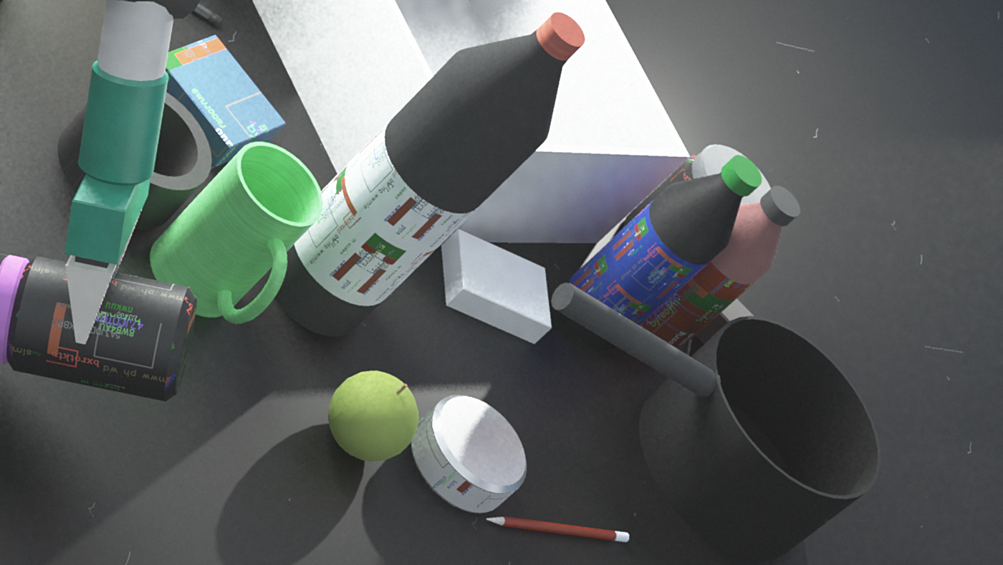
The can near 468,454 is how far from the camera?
around 238 cm
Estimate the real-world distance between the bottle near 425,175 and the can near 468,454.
around 21 cm
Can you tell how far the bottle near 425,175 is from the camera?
around 230 cm
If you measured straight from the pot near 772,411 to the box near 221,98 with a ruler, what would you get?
around 54 cm
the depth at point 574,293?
around 242 cm
